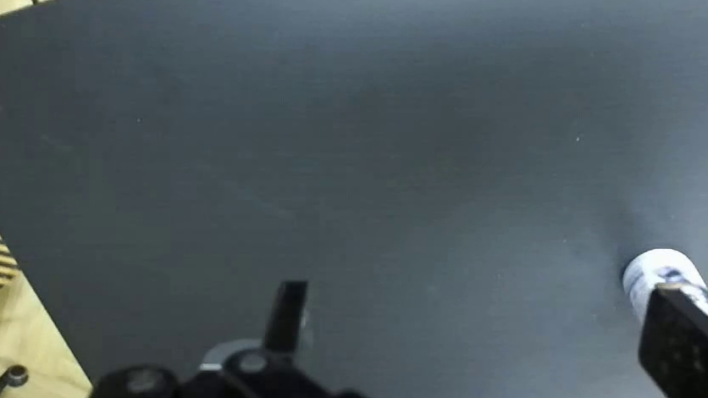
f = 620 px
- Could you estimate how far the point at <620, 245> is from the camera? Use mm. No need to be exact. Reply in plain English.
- 549 mm from the camera.
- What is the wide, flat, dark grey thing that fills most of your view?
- It looks like a tabletop.
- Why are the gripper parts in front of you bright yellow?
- They aren't yellow; they're black.
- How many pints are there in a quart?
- Two pints.
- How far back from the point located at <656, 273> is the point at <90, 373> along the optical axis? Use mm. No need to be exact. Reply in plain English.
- Around 225 mm, I think.
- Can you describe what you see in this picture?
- I see a mostly bare dark surface with a white cylindrical object at the right, black gripper parts along the bottom, and some light wood at the left edge.
